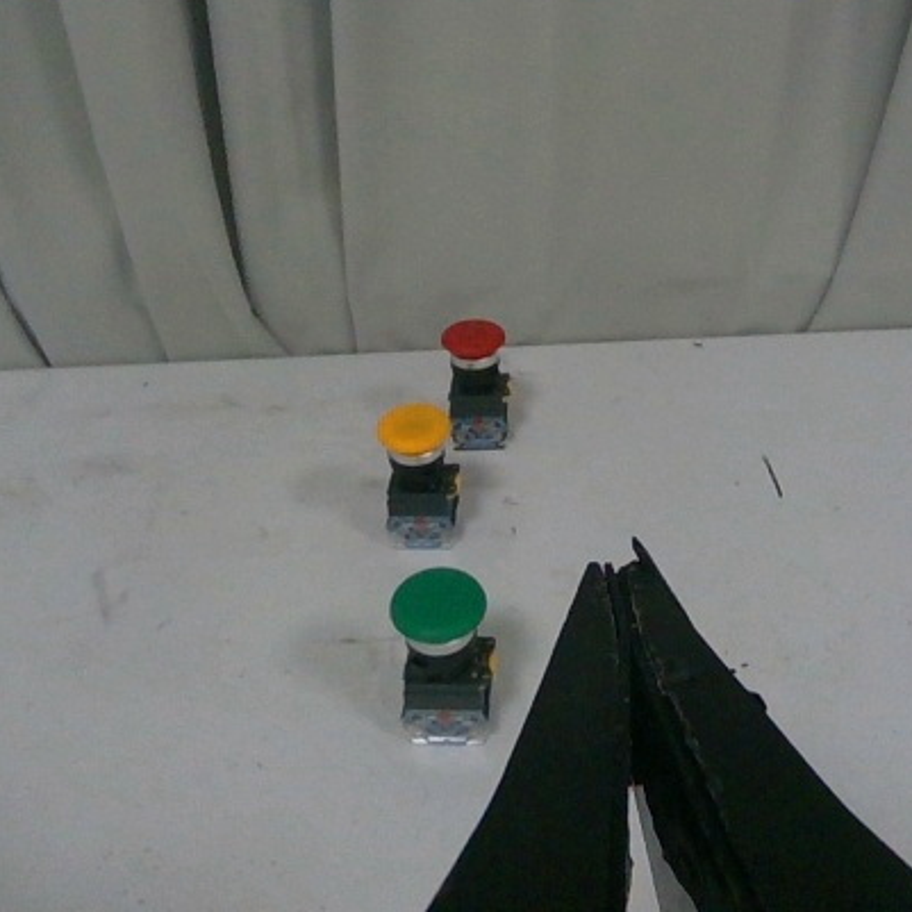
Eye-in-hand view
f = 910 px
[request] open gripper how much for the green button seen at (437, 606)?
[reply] Around 0.037 m.
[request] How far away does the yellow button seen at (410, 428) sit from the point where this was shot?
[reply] Around 0.458 m.
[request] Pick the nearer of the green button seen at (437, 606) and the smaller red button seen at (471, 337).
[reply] The green button.
